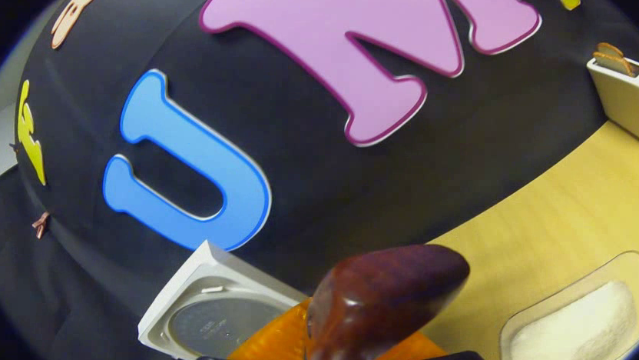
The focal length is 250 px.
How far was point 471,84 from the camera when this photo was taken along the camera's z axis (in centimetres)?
25.0

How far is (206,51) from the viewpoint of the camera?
22.7 cm

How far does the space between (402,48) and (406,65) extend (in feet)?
0.08

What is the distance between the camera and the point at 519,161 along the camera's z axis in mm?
335

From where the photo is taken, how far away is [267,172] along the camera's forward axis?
1.074 feet

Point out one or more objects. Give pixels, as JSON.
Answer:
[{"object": "white toaster", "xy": [633, 101]}]

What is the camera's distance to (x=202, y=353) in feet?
0.75

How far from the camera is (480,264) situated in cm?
37.5

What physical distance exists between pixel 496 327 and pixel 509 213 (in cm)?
26.7

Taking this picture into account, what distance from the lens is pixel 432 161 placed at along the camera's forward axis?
33.1 cm

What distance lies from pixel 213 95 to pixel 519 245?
22.11 inches

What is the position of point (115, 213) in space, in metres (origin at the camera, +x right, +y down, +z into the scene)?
(-0.379, 0.062, 0.335)

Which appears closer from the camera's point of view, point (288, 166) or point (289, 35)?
point (289, 35)

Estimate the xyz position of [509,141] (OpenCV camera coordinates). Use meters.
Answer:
(0.307, -0.076, 0.308)

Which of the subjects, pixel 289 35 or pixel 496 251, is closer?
pixel 289 35

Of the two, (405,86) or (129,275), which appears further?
(129,275)

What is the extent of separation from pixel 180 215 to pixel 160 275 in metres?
0.21

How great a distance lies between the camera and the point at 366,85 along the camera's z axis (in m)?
0.25
